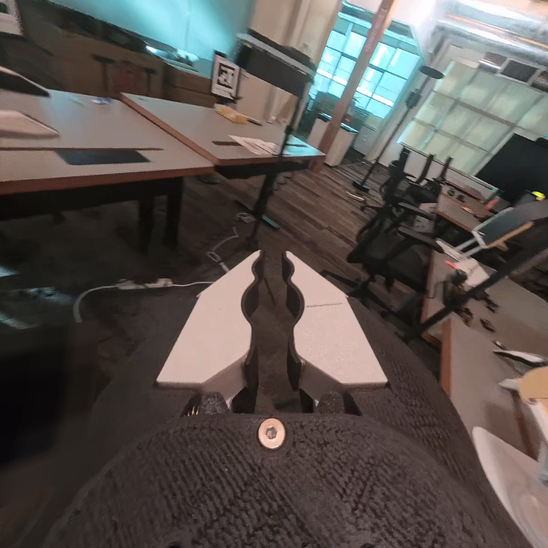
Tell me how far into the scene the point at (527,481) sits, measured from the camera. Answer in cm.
41.3 centimetres

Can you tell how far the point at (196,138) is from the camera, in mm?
1122 millimetres

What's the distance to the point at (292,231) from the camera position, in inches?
97.1 inches

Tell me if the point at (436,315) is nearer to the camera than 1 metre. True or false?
true

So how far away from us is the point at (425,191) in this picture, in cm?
405.8 centimetres

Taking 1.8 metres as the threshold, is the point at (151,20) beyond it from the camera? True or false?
true

